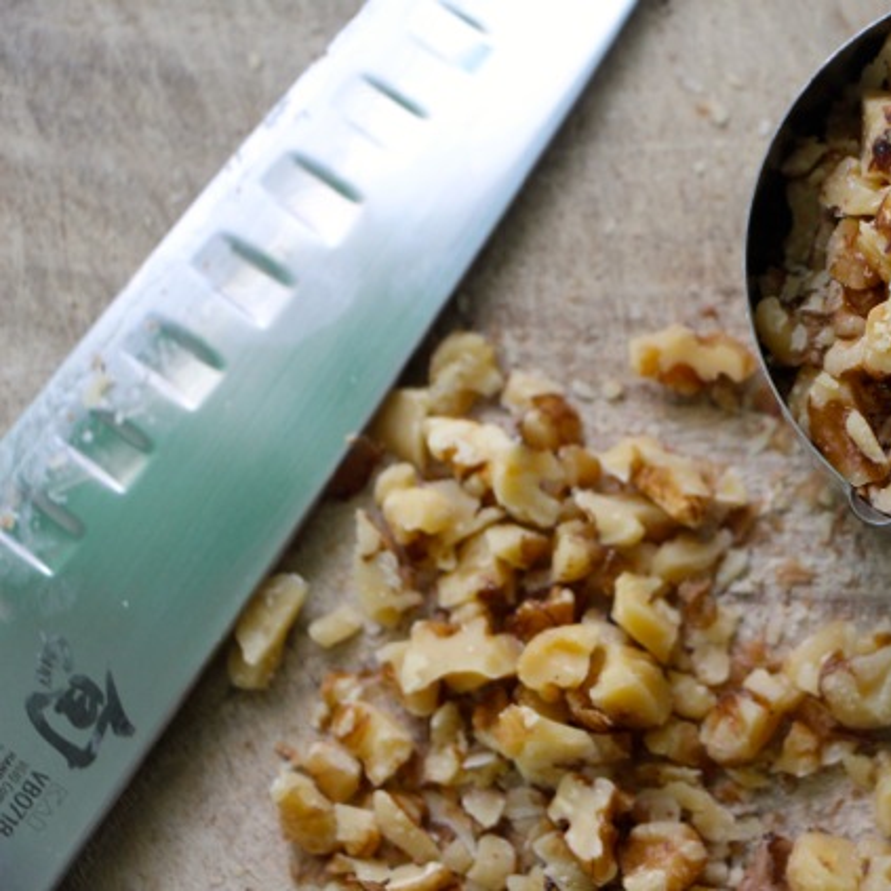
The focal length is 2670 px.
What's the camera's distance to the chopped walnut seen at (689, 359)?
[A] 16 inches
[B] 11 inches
A

